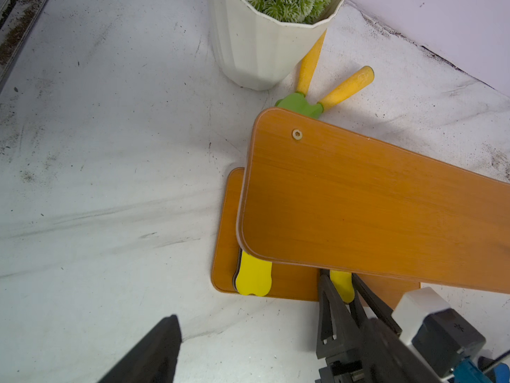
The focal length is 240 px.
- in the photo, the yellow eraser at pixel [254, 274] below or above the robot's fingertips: above
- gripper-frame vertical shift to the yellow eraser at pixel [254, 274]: down by 95 millimetres
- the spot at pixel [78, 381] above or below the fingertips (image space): below
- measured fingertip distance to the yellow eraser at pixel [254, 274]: 162 millimetres
